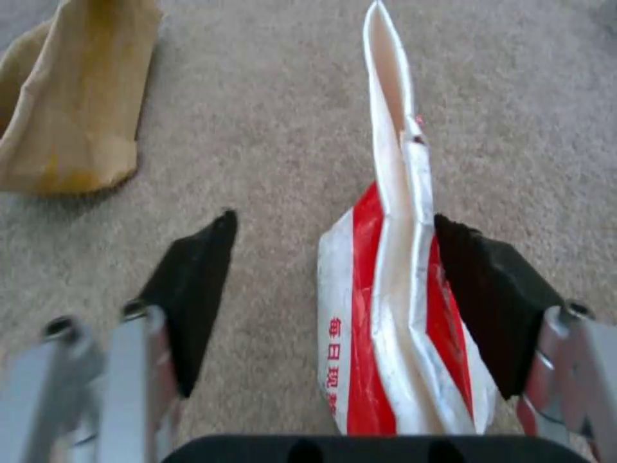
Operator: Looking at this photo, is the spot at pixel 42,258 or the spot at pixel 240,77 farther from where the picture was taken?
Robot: the spot at pixel 240,77
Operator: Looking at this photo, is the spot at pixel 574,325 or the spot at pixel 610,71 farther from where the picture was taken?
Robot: the spot at pixel 610,71
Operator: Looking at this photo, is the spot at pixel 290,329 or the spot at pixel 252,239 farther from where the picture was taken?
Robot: the spot at pixel 252,239
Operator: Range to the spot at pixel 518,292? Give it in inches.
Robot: 3.4 inches
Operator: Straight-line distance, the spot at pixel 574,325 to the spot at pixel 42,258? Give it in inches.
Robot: 9.9 inches
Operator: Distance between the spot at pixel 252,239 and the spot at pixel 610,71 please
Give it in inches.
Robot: 13.1 inches
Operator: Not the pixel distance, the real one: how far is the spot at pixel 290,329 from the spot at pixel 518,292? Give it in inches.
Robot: 4.3 inches
